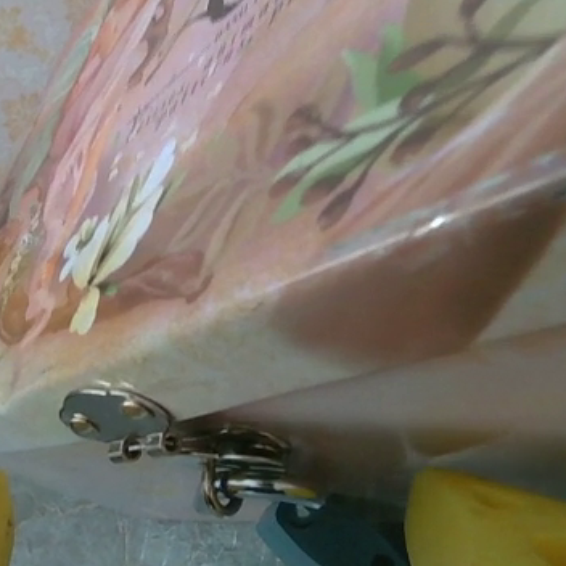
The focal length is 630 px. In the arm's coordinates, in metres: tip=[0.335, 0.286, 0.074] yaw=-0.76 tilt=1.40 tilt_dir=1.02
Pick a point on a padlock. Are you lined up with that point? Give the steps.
Padlock: pixel (336, 544)
Spot straight below the gripper: (210, 498)
Gap right in the image ≈ -0.003 m
Gap up in the image ≈ 0.003 m
Image right, in the arm's axes = (cos(yaw), sin(yaw)) = (cos(-0.76), sin(-0.76)) = (0.725, -0.689)
Image up, in the arm's axes = (-sin(yaw), cos(yaw)) = (0.689, 0.725)
Move = gap right × image right + gap up × image up = -0.003 × (0.725, -0.689) + 0.003 × (0.689, 0.725) = (0.000, 0.004) m
Target = tip + move = (0.335, 0.286) + (0.000, 0.004) = (0.335, 0.290) m
Distance to move = √(0.000² + 0.004²) = 0.004 m
Lined up (within 0.02 m)? 0.004 < 0.02, so yes
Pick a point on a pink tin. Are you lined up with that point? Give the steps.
Pink tin: pixel (362, 123)
Spot straight below the gripper: (210, 498)
Gap right in the image ≈ 0.055 m
Gap up in the image ≈ 0.004 m
Image right, in the arm's axes = (cos(yaw), sin(yaw)) = (cos(-0.76), sin(-0.76)) = (0.725, -0.689)
Image up, in the arm's axes = (-sin(yaw), cos(yaw)) = (0.689, 0.725)
Move = gap right × image right + gap up × image up = 0.055 × (0.725, -0.689) + 0.004 × (0.689, 0.725) = (0.043, -0.035) m
Target = tip + move = (0.335, 0.286) + (0.043, -0.035) = (0.378, 0.251) m
Distance to move = √(0.043² + (-0.035)²) = 0.055 m
Lined up (within 0.02 m)? 0.055 ≥ 0.02, so no
